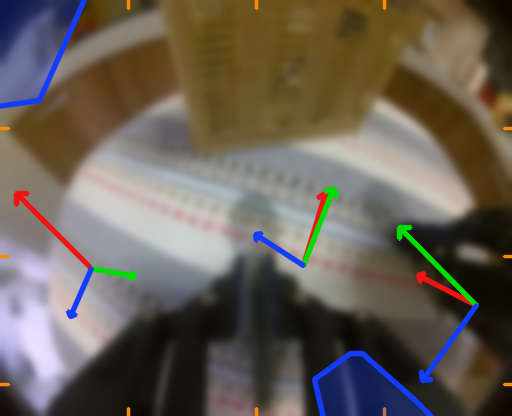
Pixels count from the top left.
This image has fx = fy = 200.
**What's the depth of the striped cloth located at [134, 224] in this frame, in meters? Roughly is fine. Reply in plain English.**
The depth of the striped cloth located at [134, 224] is 0.14 m.

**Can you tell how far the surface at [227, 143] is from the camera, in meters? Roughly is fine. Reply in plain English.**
The surface at [227, 143] has a depth from the camera of 0.16 m.

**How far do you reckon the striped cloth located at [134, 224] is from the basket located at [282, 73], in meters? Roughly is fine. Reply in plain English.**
As the crow flies, the striped cloth located at [134, 224] to the basket located at [282, 73] is 0.16 m.

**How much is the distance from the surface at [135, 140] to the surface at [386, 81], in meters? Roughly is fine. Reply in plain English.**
Straight-line distance, the surface at [135, 140] to the surface at [386, 81]: 0.26 m.

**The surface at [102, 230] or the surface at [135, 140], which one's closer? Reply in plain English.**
Between the surface at [135, 140] and the surface at [102, 230], the one that comes first in depth is the surface at [102, 230].

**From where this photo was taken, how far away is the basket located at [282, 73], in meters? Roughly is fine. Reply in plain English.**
Measured from the camera, the basket located at [282, 73] is 0.11 m away.

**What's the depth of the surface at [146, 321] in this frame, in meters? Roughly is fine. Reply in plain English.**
The surface at [146, 321] sits 0.06 m from the camera.

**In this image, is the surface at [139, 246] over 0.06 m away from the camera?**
Yes

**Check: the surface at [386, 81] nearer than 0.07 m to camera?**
No

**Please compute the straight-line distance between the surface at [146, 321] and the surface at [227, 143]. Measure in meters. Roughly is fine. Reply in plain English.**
The straight-line distance between the surface at [146, 321] and the surface at [227, 143] is 0.14 m.

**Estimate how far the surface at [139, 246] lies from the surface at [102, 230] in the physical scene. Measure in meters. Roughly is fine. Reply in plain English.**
The straight-line distance between the surface at [102, 230] and the surface at [139, 246] is 0.05 m.

